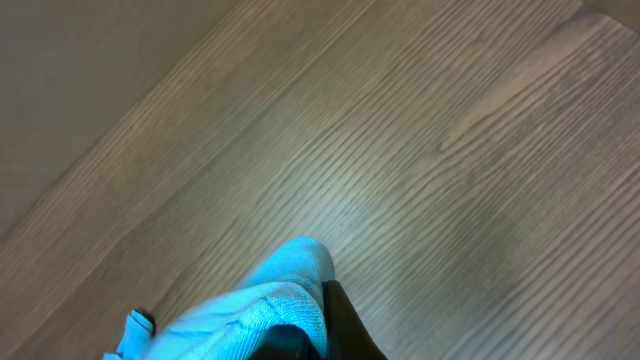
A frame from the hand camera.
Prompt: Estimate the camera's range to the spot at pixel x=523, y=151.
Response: roughly 37.7 cm

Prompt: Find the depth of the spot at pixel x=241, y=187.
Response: roughly 44.1 cm

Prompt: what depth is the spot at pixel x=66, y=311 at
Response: roughly 45.6 cm

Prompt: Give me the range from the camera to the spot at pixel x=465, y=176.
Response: roughly 38.4 cm

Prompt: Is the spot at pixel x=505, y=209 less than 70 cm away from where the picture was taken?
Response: yes

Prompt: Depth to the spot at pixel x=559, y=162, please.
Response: roughly 36.6 cm

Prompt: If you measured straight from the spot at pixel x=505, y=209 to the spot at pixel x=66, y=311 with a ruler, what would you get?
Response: roughly 59.8 cm

